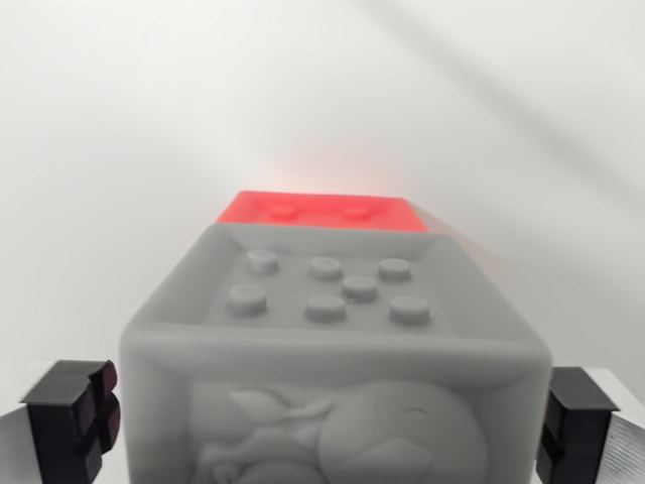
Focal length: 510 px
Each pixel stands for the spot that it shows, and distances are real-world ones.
Pixel <413, 372> lies at a distance from pixel <32, 286> of about 14.9 centimetres.
In this image, the depth of pixel <413, 372> is roughly 6.8 centimetres.
The distance between the lens and pixel <98, 234> is 16.5 centimetres.
The range from the camera to pixel <390, 451> is 6.9 centimetres.
distance from pixel <61, 45> to pixel <48, 135> is roughly 2.7 centimetres
Taking depth into account, pixel <247, 136> and pixel <390, 451> are 11.1 centimetres apart.
